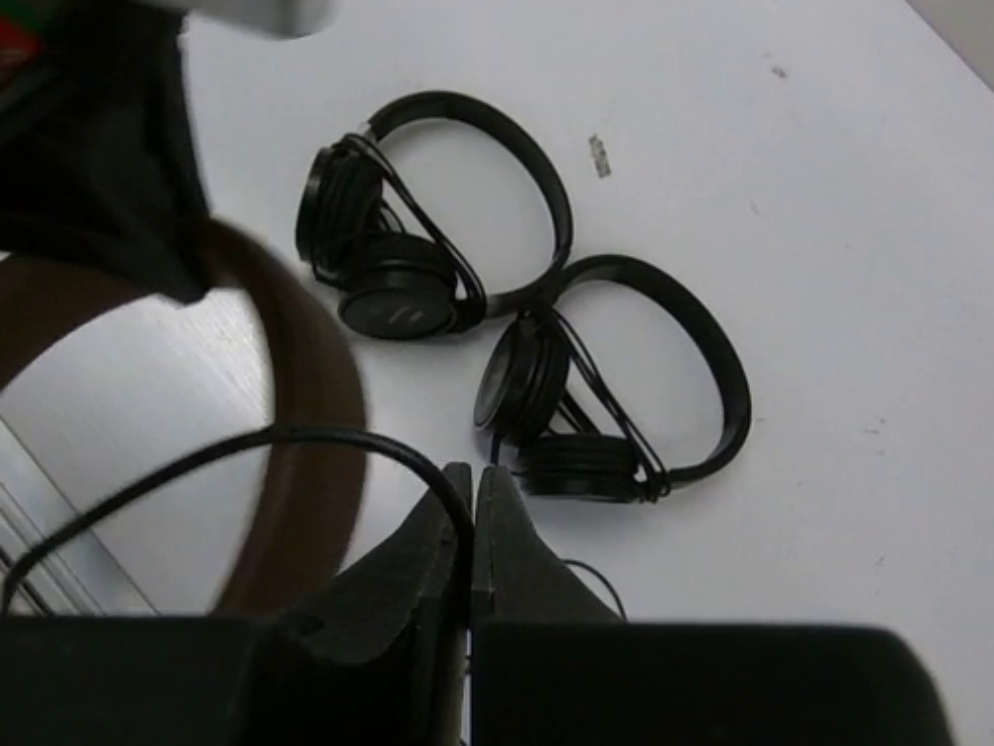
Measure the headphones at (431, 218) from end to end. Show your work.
Real span ≈ 14.1 cm
Opposite edges: (369, 121), (495, 317)
Apparent span = √((495 − 369)² + (317 − 121)²) = 233 px
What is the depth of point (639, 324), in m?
0.497
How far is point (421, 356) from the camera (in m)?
0.465
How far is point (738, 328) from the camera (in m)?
0.512
